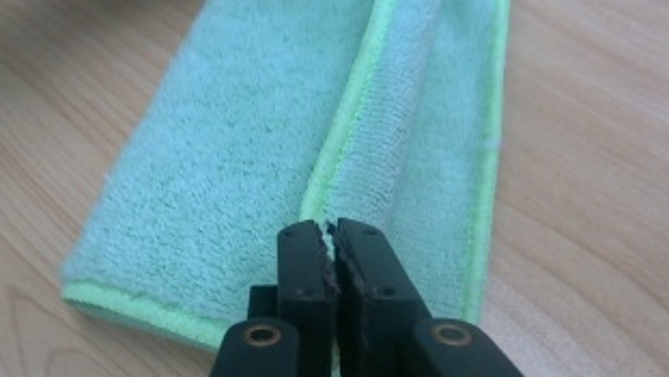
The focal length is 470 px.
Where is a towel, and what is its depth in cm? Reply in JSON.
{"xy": [293, 102], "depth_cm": 17.9}
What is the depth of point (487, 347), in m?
0.07
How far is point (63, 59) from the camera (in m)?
0.22
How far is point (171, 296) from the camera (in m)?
0.14
